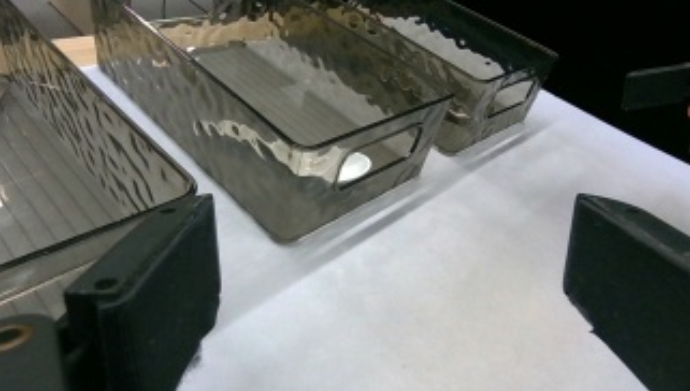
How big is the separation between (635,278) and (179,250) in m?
0.077

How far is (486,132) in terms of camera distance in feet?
1.458

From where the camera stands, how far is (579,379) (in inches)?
10.42

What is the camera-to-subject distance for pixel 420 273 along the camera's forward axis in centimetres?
30.1

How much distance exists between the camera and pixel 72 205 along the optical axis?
10.98 inches

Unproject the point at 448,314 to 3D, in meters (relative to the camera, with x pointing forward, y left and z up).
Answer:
(0.281, -0.062, -0.072)

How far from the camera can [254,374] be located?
0.227 meters

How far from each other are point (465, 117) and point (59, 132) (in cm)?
30.6

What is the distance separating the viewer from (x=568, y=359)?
274 mm

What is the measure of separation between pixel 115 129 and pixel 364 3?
437mm

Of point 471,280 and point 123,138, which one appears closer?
point 123,138

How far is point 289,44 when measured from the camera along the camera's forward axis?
1.477ft

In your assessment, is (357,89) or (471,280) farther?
(357,89)

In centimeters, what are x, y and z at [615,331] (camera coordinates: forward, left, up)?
(7.8, -4.6, -2.3)

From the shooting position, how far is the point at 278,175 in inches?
10.51

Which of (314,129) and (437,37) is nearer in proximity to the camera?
(314,129)

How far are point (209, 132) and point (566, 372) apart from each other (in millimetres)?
262

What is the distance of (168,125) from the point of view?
13.48 inches

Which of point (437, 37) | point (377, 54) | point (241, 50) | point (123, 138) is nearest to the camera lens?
point (123, 138)

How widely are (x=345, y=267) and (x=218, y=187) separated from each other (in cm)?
10.3

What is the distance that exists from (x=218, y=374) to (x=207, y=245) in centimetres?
14.9

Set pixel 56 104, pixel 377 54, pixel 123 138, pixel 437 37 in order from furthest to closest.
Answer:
pixel 437 37 → pixel 377 54 → pixel 56 104 → pixel 123 138

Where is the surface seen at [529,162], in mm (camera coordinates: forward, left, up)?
(441, -177, 32)
